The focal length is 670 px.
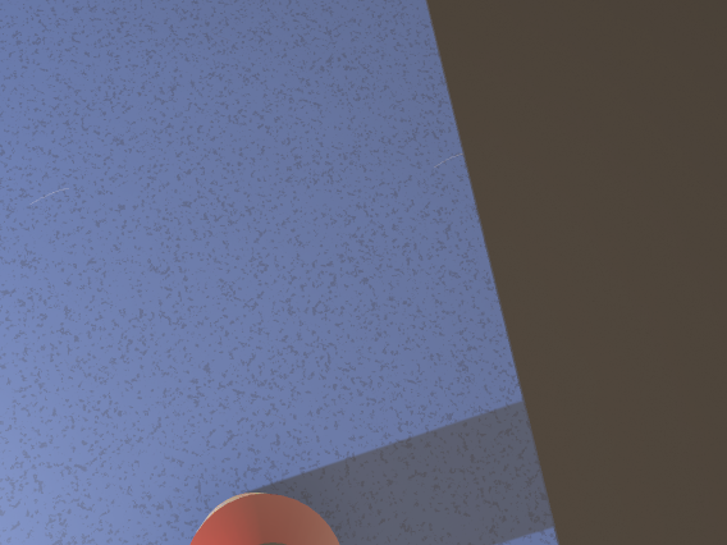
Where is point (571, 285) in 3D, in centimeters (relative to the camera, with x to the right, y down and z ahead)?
(38.0, 2.5, 126.8)

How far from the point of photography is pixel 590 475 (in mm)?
1165

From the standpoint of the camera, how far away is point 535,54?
1417 millimetres

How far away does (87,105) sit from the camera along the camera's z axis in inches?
15.15

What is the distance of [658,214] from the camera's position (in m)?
1.353

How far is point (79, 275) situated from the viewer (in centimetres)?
35.4

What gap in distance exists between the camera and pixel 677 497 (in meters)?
1.183

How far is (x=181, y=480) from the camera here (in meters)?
0.333

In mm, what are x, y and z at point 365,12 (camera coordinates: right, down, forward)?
(1, -170, 442)

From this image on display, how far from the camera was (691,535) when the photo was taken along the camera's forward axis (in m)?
1.168

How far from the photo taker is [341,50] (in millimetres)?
430
